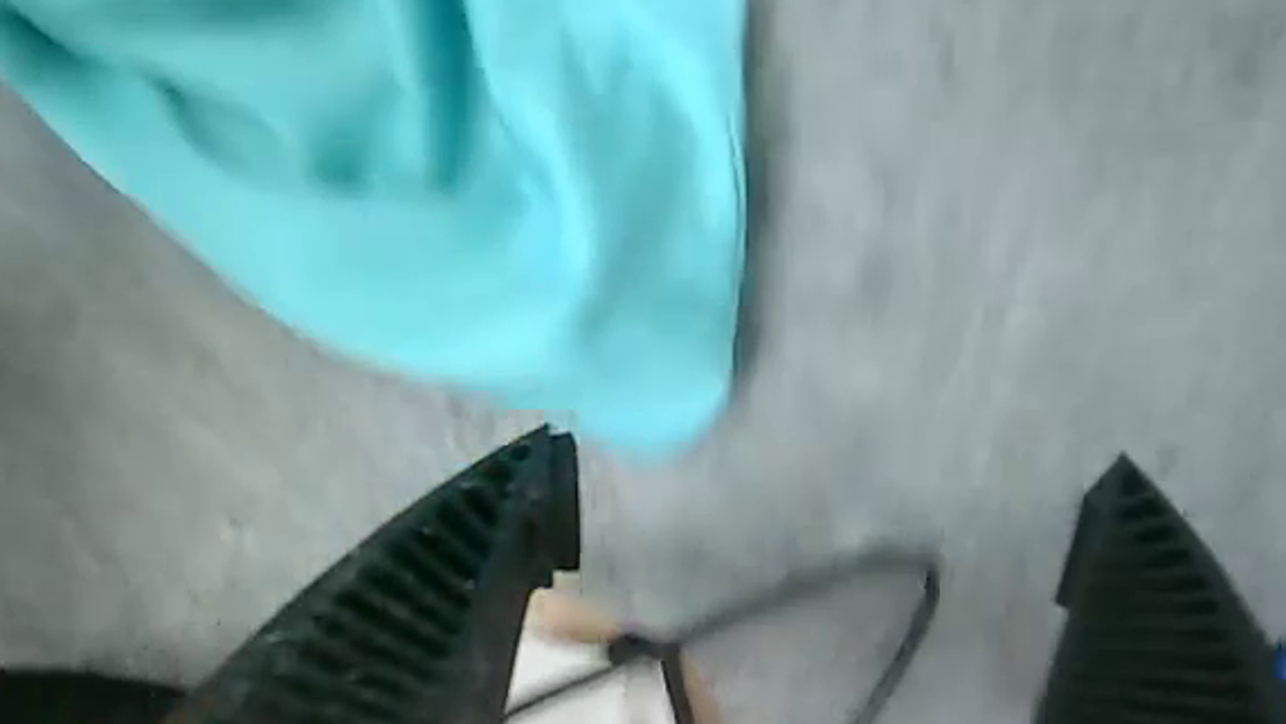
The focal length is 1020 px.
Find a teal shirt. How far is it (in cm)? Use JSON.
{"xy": [430, 93], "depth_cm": 20.9}
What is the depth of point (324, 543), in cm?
25.2
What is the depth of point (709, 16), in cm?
20.2
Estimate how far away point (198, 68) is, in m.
0.21
